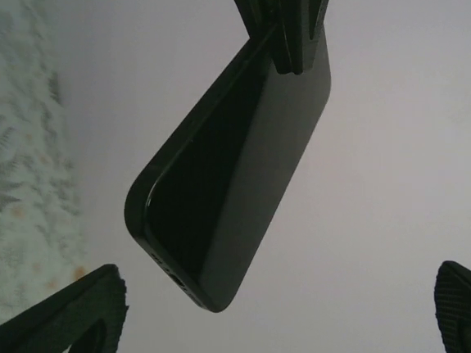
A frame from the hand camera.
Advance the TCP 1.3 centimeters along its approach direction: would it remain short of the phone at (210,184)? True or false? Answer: true
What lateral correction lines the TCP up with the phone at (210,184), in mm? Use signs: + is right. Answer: -24
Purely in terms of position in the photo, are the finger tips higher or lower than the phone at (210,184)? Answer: lower
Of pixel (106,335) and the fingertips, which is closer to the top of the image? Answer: the fingertips
